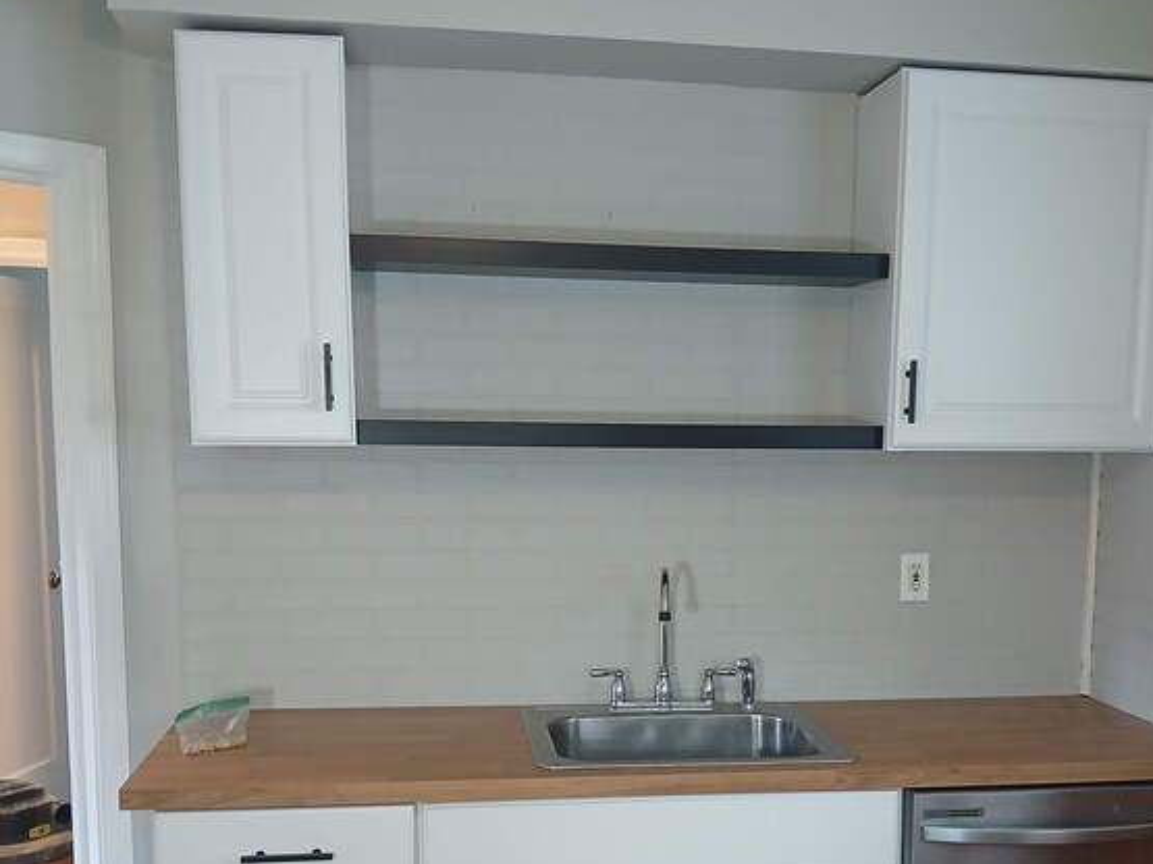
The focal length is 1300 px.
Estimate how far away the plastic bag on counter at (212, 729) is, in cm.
250.6
